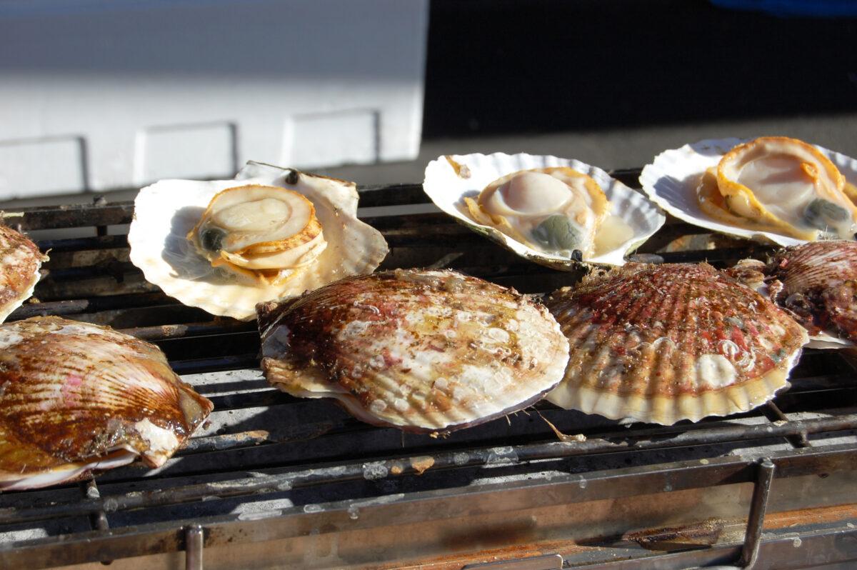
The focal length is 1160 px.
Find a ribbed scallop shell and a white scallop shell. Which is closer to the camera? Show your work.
Ribbed scallop shell: pixel (415, 347), depth ≈ 41.2 cm
White scallop shell: pixel (223, 286), depth ≈ 49.7 cm
Depths: 41.2 < 49.7
Closer to the camera: ribbed scallop shell
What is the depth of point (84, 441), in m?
0.385
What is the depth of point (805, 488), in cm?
43.5
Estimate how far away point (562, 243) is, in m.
0.520
